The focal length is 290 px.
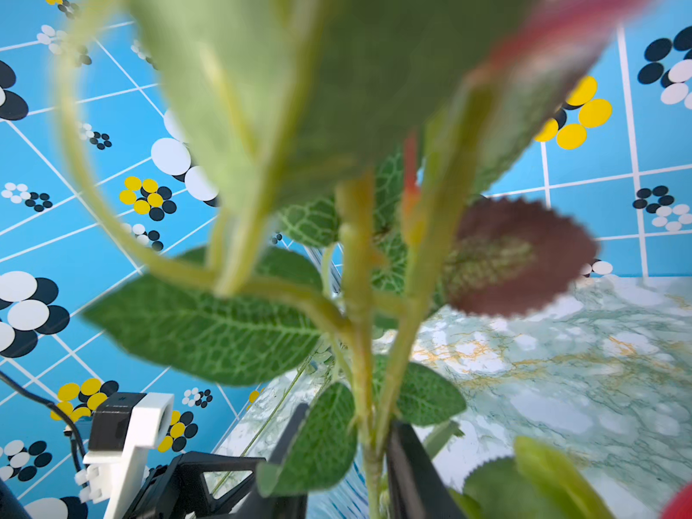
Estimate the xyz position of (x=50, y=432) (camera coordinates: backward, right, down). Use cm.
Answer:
(-50.0, -51.4, 28.1)

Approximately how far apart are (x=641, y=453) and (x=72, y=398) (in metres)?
0.827

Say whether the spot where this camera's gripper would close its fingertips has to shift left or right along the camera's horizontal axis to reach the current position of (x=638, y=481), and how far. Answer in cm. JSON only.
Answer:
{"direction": "right", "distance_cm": 28.3}

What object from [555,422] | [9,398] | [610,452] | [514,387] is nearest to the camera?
[610,452]

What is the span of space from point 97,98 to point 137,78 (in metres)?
0.096

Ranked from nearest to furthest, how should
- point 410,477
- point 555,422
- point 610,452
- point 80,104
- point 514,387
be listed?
1. point 410,477
2. point 610,452
3. point 555,422
4. point 514,387
5. point 80,104

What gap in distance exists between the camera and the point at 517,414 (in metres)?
0.385

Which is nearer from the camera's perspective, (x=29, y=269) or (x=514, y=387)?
(x=514, y=387)

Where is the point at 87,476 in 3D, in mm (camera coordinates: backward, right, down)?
(-219, -197, 154)

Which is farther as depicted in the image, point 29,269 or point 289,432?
point 29,269

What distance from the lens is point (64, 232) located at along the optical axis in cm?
52.3

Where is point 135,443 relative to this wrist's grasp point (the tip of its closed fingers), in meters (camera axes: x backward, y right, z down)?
(-0.124, -0.159, 0.082)

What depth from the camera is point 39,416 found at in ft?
1.610

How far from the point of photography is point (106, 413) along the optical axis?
0.216 m

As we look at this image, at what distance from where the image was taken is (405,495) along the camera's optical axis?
6.5cm

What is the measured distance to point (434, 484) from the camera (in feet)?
0.210

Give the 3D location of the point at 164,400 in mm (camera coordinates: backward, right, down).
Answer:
(-241, -151, 110)

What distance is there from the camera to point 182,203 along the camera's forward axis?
26.55 inches

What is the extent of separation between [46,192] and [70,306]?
0.197 metres

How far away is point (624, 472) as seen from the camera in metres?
0.298

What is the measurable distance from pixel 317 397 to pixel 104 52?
0.817 m

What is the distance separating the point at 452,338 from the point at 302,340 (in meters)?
0.504

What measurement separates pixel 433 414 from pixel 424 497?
0.035 meters

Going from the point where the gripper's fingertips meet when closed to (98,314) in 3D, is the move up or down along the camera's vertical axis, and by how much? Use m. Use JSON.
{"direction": "up", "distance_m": 0.038}

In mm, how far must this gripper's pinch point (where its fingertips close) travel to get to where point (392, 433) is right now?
22

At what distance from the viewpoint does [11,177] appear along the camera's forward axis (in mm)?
480

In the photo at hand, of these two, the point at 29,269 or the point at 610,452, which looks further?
the point at 29,269
